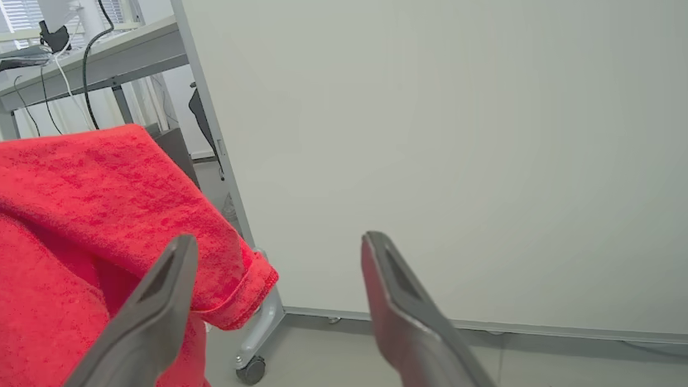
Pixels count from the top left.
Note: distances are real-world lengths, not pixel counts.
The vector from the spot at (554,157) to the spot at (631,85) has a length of 13 cm.
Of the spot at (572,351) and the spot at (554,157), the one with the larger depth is the spot at (572,351).
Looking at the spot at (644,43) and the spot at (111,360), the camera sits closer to the spot at (111,360).
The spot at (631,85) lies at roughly 60 cm from the camera.
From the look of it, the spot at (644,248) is 68 cm from the camera.
